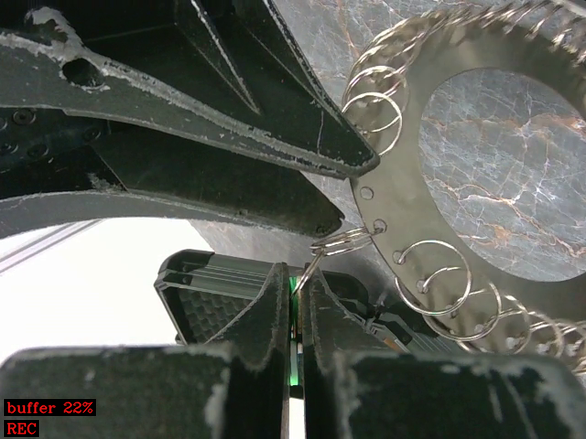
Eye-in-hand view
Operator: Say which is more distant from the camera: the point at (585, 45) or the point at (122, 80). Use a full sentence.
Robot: Comparing the point at (122, 80) and the point at (585, 45), the more distant object is the point at (585, 45).
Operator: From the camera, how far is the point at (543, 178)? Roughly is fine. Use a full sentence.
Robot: The estimated depth of the point at (543, 178) from the camera is 23 centimetres.
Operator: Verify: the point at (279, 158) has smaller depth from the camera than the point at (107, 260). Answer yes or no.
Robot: Yes.
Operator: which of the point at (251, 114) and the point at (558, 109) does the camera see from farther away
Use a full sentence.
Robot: Of the point at (251, 114) and the point at (558, 109), the one with the larger depth is the point at (558, 109).
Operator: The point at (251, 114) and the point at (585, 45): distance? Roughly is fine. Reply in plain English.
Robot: Straight-line distance, the point at (251, 114) to the point at (585, 45): 17 centimetres.
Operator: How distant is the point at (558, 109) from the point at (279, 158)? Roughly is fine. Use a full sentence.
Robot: A string stretched from the point at (279, 158) to the point at (558, 109) would measure 17 centimetres.
